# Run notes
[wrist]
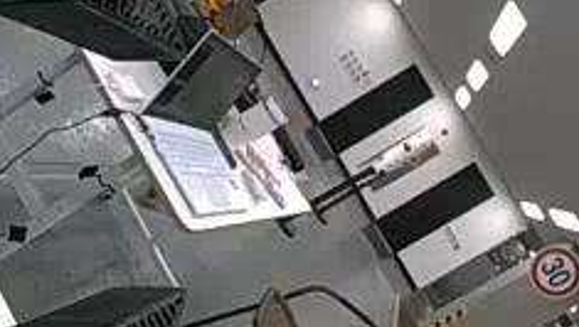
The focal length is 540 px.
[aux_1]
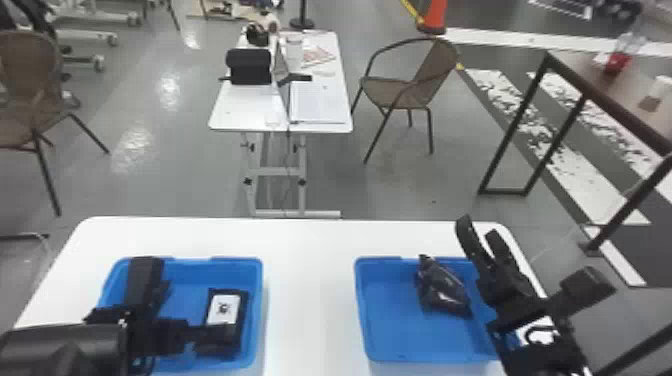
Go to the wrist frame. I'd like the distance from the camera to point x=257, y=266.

11.5 feet.

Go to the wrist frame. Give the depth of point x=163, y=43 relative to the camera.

0.6 feet.

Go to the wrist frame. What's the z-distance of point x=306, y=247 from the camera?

16.2 feet.

